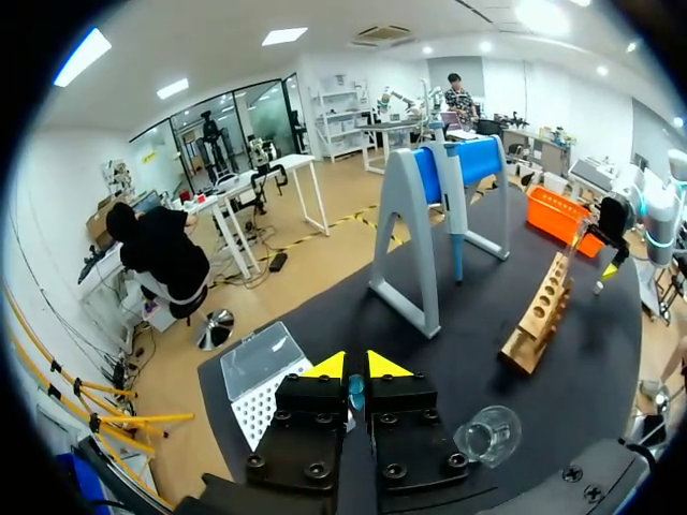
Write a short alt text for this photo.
A robot gripper reaches over a dark lab table holding a pipette stand, a wooden rack and a clear beaker.
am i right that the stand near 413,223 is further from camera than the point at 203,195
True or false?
False
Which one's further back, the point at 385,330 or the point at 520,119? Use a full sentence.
Depth comparison of the point at 385,330 and the point at 520,119: the farther is the point at 520,119.
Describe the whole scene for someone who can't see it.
A fisheye view shows a bright lab with a dark table in front, where a black gripper with yellow tips is near a white perforated tray, a clear beaker, a grey and blue stand, a wooden rack and an orange basket. Behind it, one person in black sits at a white desk on the left, and another stands near equipment at the back. There are robot arms, shelves and glass doors around the room.
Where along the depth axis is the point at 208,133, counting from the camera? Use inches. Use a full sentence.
The distance between the lens and the point at 208,133 is 76.9 inches.
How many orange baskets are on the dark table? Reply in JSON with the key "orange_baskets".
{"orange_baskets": 1}
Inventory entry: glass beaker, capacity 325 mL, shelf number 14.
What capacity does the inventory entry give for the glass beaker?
The entry gives the beaker's capacity as 325 mL.
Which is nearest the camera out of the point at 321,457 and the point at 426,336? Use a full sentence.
Of the point at 321,457 and the point at 426,336, the camera is closer to the point at 321,457.
